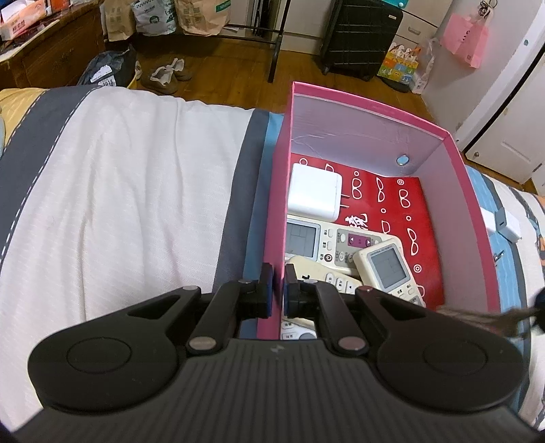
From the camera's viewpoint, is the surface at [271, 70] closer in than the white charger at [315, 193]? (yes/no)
no
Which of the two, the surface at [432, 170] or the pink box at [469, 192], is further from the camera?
the surface at [432, 170]
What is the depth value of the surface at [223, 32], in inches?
approximately 48.4in
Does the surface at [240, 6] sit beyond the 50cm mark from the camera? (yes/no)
yes
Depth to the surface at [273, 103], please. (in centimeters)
approximately 105.5cm
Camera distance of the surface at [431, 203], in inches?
approximately 11.5in
